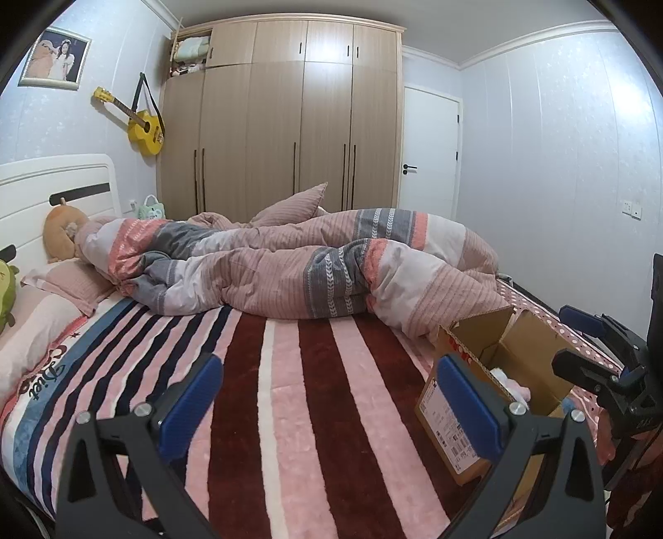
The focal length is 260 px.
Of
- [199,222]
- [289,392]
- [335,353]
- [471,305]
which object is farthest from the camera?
[199,222]

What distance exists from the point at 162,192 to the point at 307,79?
5.266 ft

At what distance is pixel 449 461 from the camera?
25.1 centimetres

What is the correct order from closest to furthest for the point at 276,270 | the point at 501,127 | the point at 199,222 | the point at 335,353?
the point at 335,353, the point at 276,270, the point at 199,222, the point at 501,127

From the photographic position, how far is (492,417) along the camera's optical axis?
63mm

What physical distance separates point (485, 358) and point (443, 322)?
0.117m

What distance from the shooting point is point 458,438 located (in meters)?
0.240

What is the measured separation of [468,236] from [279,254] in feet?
1.950

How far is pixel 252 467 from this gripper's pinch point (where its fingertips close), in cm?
27.1

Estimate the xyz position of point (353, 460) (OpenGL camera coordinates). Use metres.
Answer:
(0.031, -0.242, -0.279)

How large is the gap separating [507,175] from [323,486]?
273.6cm

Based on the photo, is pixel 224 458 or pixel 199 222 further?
pixel 199 222

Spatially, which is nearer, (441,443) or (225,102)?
(441,443)

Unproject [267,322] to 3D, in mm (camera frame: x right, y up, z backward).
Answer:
(-154, -104, -606)

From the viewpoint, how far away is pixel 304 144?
6.172 feet

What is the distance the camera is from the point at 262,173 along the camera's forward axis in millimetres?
1933

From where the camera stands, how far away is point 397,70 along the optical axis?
1.661 meters

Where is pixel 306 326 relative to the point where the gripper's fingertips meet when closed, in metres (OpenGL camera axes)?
(-0.057, -0.073, -0.460)

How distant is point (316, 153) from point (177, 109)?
4.444ft

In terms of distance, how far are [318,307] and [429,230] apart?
0.406 metres

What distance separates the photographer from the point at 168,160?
67.92 inches

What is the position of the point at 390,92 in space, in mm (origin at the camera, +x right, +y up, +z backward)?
(537, 1668, -1760)

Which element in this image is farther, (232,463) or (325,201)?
(325,201)

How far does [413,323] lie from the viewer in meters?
0.470

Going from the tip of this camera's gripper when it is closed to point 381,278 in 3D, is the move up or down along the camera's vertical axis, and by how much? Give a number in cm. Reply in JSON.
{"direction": "up", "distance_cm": 3.8}

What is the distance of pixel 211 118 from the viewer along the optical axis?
5.418 feet

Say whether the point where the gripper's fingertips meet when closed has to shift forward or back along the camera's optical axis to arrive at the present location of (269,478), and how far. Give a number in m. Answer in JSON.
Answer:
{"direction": "forward", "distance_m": 0.117}
